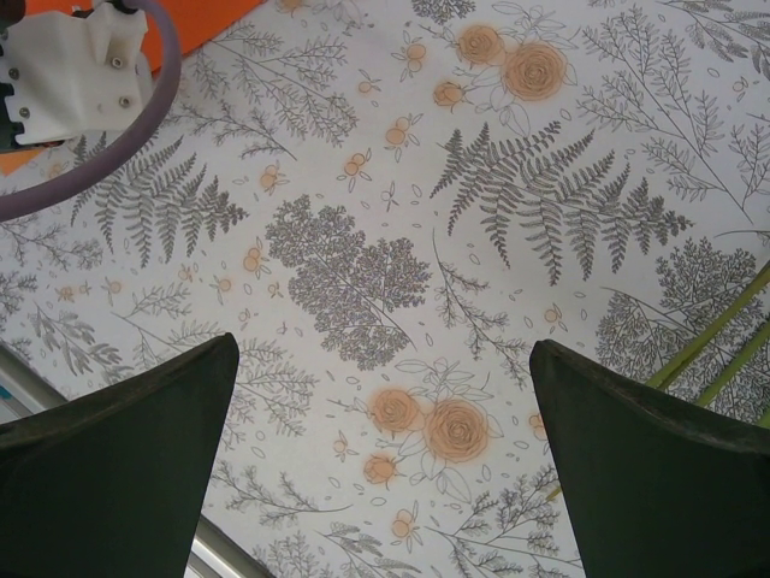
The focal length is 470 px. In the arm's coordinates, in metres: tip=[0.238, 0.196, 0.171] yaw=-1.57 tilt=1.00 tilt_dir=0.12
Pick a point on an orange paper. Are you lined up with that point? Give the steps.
Orange paper: at (199, 18)
Spot straight below the gripper: (431, 346)
Error right in the image ≈ -0.172 m
Error up in the image ≈ 0.243 m
Image right, in the arm's axes = (cos(yaw), sin(yaw)) = (cos(-1.57), sin(-1.57)) = (0.001, -1.000)
Image up, in the arm's axes = (-sin(yaw), cos(yaw)) = (1.000, 0.001)
Move = error right * image right + error up * image up = -0.172 * (0.001, -1.000) + 0.243 * (1.000, 0.001) = (0.243, 0.172) m
New position = tip + move = (0.238, 0.196) + (0.243, 0.172) = (0.481, 0.368) m
Length of the move = sqrt(0.243^2 + 0.172^2) = 0.298 m
Lined up (within 0.02 m)? 0.298 >= 0.02, so no
